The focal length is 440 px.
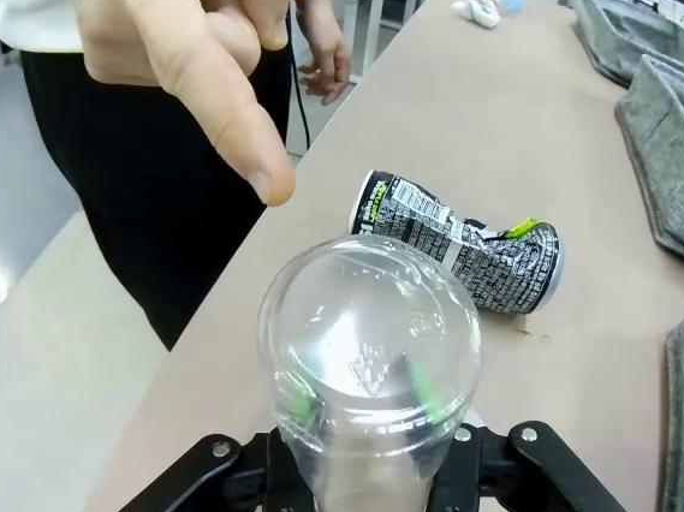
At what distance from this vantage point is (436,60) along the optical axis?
441 mm

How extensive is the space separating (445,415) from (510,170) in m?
0.276

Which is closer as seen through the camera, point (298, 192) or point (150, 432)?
point (150, 432)

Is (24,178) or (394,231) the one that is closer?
(394,231)

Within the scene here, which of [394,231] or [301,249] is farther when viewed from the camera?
[301,249]

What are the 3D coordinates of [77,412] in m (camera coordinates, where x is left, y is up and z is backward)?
(0.727, -0.424, -0.988)

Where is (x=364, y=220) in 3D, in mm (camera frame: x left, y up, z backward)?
(-11, 17, -213)

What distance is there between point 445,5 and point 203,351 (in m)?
0.628

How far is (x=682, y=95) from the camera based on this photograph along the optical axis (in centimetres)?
39.7

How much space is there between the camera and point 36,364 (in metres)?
1.053

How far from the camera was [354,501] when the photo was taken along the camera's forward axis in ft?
0.278

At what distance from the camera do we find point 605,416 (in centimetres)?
19.6

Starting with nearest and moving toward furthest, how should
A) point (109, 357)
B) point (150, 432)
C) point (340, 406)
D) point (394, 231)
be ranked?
1. point (340, 406)
2. point (150, 432)
3. point (394, 231)
4. point (109, 357)

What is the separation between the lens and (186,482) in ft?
0.275

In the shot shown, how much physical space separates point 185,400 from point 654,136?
0.437 meters

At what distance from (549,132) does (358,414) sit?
376 mm

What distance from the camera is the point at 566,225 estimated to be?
0.289 meters

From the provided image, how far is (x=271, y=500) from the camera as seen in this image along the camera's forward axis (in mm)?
82

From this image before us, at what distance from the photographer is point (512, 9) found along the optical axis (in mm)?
602

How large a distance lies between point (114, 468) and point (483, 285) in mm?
201

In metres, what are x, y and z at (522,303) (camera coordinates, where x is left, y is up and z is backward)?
(-0.094, -0.024, -0.213)

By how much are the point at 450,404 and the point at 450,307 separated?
0.024 meters

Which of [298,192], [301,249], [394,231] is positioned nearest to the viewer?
[394,231]
